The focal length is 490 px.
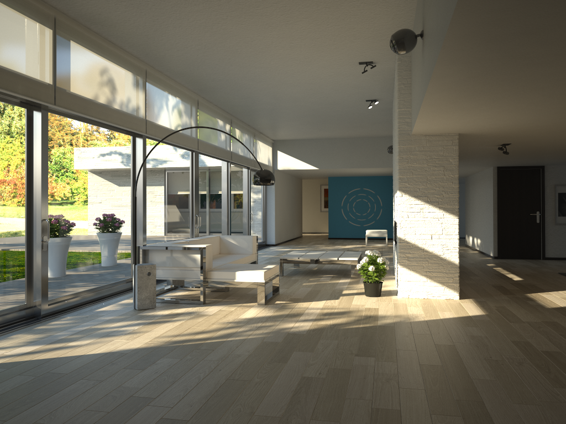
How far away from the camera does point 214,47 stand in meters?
6.01

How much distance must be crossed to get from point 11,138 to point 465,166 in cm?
852

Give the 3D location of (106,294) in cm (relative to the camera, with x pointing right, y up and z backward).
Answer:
(-212, -107, -591)

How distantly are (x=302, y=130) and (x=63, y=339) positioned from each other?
30.0ft

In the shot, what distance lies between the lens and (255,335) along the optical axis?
414 cm

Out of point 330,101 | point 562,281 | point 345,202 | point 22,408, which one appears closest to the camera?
point 22,408

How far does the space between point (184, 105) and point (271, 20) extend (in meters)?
3.17

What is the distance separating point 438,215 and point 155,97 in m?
4.16

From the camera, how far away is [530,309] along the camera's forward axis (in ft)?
16.9

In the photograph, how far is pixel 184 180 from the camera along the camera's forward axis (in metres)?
8.09

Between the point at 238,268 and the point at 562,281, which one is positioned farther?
the point at 562,281

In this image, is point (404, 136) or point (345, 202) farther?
point (345, 202)

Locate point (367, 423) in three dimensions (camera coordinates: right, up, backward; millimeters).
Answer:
(422, -1084, -2440)

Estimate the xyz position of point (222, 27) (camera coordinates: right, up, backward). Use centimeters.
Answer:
(-66, 194, -533)

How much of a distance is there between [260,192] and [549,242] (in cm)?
717

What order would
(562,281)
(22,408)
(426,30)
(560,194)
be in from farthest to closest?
(560,194) → (562,281) → (426,30) → (22,408)

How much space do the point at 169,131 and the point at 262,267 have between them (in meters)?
2.81

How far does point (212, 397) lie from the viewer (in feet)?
9.13

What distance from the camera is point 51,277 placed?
499 cm

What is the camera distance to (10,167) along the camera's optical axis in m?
4.58

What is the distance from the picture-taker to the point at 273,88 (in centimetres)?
805

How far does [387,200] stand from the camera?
55.2 feet

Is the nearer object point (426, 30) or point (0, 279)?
point (426, 30)
